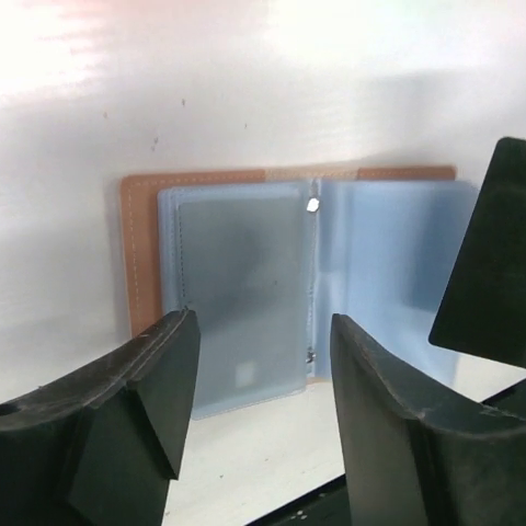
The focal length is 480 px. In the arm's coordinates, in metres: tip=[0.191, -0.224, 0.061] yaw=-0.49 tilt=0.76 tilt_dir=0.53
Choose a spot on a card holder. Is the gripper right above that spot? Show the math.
Card holder: at (272, 265)
Where the gripper would land: (213, 280)
Gap right in the image ≈ 0.026 m
Gap up in the image ≈ 0.002 m
Image right, in the arm's axes = (cos(yaw), sin(yaw)) = (cos(-0.49), sin(-0.49)) = (0.882, -0.471)
Image up, in the arm's axes = (-sin(yaw), cos(yaw)) = (0.471, 0.882)
Move = gap right × image right + gap up × image up = 0.026 × (0.882, -0.471) + 0.002 × (0.471, 0.882) = (0.024, -0.010) m
Goal = tip + move = (0.191, -0.224) + (0.024, -0.010) = (0.215, -0.234) m
Distance to move = √(0.024² + (-0.010)²) = 0.026 m
Lined up (within 0.02 m)? 0.026 ≥ 0.02, so no
